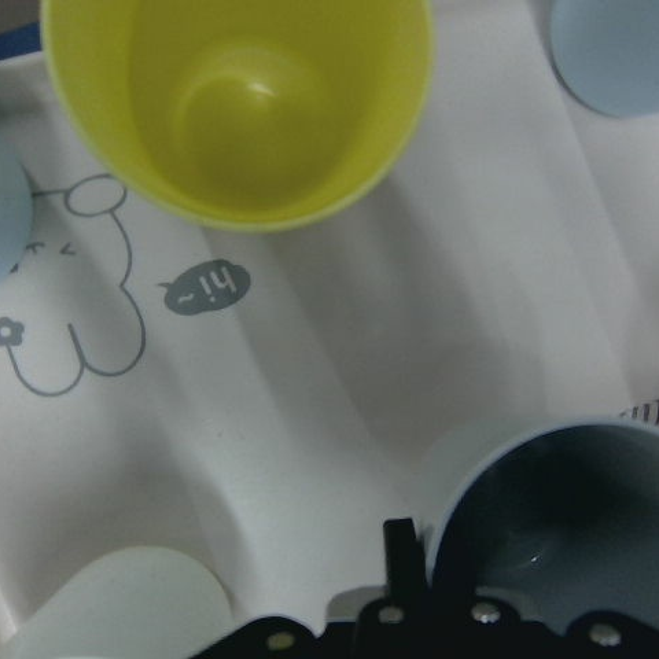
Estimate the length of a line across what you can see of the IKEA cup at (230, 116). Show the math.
True size: about 6.9 cm
Edge pixels: (69, 116), (419, 116)
Apparent size = 419 - 69 = 350 px
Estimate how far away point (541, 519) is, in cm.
22.5
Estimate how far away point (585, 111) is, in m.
0.225
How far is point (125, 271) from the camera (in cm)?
20.6
